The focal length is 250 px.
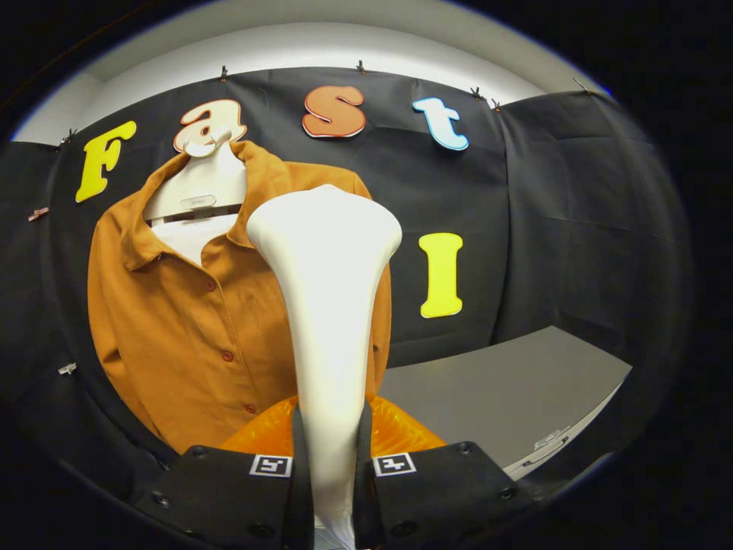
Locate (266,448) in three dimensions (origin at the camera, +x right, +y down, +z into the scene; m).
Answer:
(-0.036, 0.077, 0.068)

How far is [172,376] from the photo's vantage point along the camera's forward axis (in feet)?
0.71

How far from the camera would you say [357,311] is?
0.370 ft

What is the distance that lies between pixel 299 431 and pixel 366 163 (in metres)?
0.75

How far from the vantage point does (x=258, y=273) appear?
247mm

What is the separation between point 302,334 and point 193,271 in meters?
0.19

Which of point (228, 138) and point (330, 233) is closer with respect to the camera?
point (330, 233)

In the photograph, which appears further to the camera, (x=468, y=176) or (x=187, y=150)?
(x=468, y=176)

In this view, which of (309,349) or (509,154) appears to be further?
(509,154)

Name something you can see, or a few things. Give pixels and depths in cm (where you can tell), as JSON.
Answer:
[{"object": "small metal fitting", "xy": [549, 441]}, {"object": "white hanger", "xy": [199, 183]}, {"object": "white garment steamer", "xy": [329, 306], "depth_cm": 10.8}, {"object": "orange-brown buttoned shirt", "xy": [184, 328], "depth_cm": 22.6}]

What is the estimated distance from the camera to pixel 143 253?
18.4 cm

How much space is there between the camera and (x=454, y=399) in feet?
1.07

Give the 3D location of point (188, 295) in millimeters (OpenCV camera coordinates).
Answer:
(-193, 24, 222)

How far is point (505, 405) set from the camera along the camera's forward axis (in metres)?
0.29

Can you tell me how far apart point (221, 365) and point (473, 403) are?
36.0cm

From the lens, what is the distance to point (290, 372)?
0.862ft

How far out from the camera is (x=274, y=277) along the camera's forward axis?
0.25 meters

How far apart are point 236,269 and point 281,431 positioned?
0.669ft
